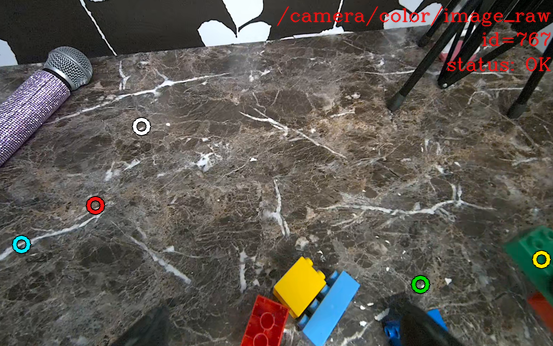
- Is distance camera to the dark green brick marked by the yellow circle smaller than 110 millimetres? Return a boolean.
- false
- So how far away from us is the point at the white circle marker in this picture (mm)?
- Close to 345 millimetres.
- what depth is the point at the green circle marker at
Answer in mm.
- 249 millimetres.
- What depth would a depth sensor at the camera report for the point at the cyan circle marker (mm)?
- Around 252 millimetres.
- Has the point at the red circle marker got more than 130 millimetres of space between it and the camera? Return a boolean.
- true
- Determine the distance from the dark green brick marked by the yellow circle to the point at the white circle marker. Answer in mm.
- It's about 458 millimetres.
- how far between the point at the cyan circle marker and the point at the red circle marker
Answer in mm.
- The distance is about 73 millimetres.
